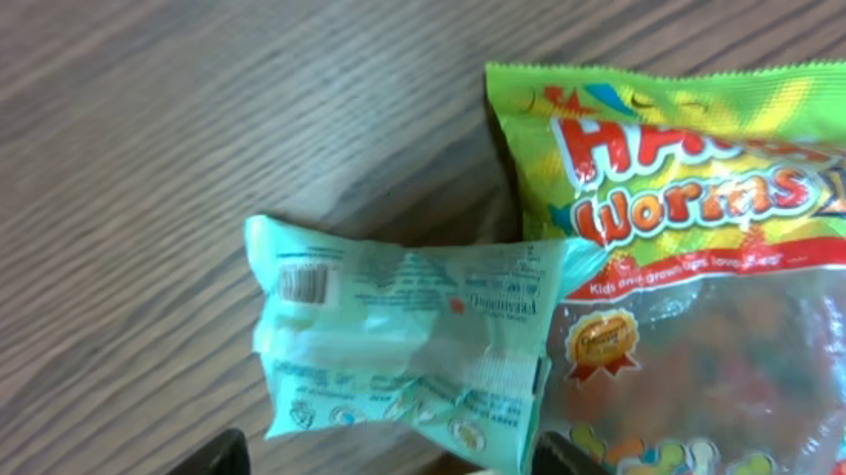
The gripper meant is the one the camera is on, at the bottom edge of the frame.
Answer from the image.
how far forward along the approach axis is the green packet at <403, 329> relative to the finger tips The green packet at <403, 329> is 72mm ahead.
